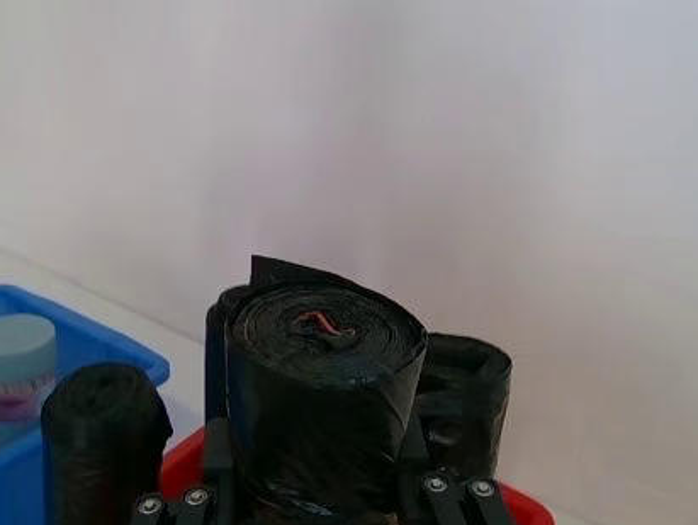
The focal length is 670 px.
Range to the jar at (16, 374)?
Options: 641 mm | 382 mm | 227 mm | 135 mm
382 mm
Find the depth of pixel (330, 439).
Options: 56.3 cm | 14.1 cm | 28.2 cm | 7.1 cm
14.1 cm
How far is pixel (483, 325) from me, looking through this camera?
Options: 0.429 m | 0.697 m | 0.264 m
0.429 m
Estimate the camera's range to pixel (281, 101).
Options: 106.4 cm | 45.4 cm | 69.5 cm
45.4 cm
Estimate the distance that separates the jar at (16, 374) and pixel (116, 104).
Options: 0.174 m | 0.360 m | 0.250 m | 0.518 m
0.250 m
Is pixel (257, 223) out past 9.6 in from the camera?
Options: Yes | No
Yes
